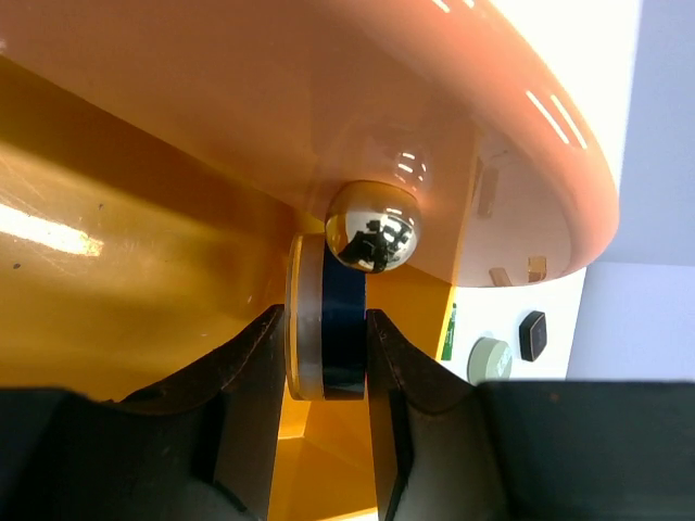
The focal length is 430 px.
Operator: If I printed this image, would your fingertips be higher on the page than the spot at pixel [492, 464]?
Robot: yes
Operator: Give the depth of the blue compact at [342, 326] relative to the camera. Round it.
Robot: about 13 cm
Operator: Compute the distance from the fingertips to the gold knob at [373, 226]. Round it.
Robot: about 6 cm
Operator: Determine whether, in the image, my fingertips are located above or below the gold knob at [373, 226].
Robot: below
